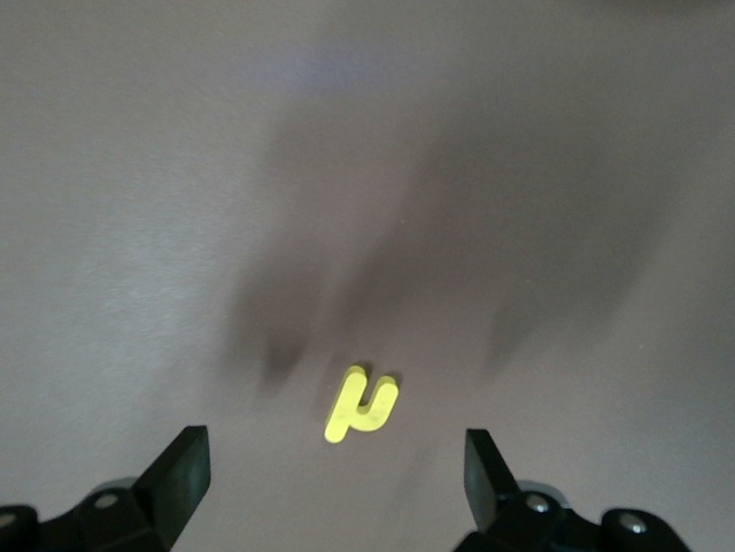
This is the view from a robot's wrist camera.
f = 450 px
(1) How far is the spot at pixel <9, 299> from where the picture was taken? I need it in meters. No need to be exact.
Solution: 0.17 meters.
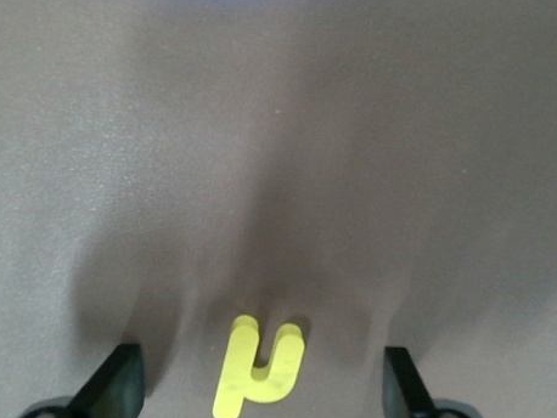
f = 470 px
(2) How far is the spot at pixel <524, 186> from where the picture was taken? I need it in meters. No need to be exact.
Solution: 0.15 meters.
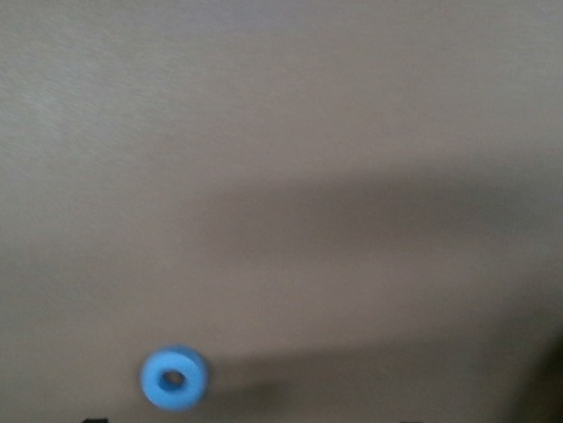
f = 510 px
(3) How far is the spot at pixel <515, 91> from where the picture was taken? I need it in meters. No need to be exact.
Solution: 0.20 meters.
